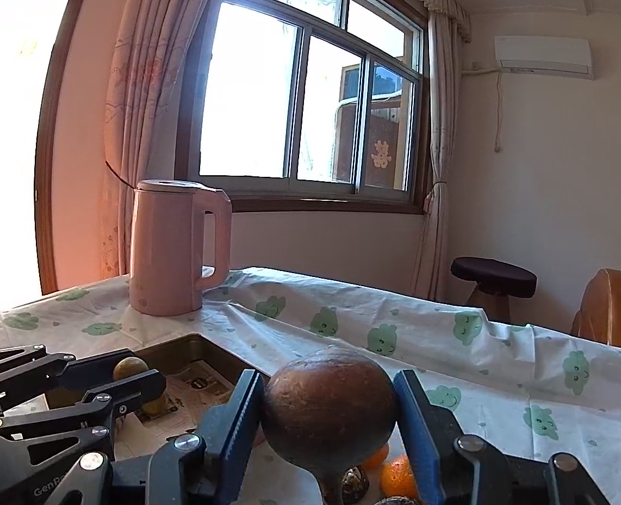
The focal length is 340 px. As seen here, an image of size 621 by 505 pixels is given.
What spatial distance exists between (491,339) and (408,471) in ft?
0.865

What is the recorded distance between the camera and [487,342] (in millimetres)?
388

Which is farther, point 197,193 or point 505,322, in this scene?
point 505,322

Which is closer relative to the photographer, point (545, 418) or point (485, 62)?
point (545, 418)

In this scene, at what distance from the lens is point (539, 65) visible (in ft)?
5.718

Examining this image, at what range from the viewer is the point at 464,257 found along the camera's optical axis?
2197mm

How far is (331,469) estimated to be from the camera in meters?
0.086

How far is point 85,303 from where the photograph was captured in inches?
18.77

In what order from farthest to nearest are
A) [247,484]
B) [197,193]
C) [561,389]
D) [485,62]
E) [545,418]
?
[485,62] → [197,193] → [561,389] → [545,418] → [247,484]

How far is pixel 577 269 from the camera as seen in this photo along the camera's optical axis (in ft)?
5.812

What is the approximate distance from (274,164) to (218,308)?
3.895ft

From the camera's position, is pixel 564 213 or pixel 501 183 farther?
pixel 501 183

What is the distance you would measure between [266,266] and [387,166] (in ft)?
3.961

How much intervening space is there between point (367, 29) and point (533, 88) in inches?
51.03

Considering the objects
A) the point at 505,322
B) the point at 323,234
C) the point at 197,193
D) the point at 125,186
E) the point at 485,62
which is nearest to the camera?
the point at 197,193

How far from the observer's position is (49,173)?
2.791ft

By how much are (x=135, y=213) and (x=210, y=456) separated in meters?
0.525

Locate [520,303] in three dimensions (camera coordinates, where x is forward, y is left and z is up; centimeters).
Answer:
(209.1, -154.2, -33.8)

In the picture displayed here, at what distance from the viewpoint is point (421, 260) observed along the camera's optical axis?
2.363 metres

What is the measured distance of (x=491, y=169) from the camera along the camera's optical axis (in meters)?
2.222

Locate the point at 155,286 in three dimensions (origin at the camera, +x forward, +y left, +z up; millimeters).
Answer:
(503, 253, -50)

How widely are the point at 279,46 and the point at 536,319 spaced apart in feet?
7.922

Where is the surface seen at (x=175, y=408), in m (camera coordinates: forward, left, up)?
(0.288, 0.138, -0.152)
